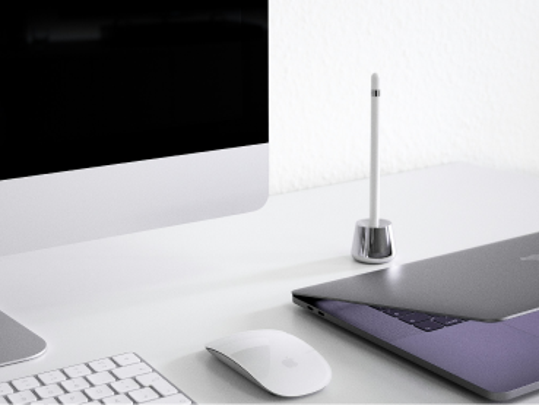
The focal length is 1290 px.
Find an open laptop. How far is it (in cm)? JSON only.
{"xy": [488, 310], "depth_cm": 103.7}
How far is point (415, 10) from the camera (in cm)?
174.7
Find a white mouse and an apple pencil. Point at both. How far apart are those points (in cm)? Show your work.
White mouse: pixel (273, 361), depth ≈ 105.3 cm
Apple pencil: pixel (374, 152), depth ≈ 134.3 cm
Offset across the image ≈ 21.7 cm
Depth offset = 134.3 − 105.3 = 29.0 cm
Total distance = √(offset across the image² + depth offset²) = √(21.7² + 29.0²) = 36.2 cm
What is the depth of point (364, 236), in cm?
133.2
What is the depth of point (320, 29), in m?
1.659
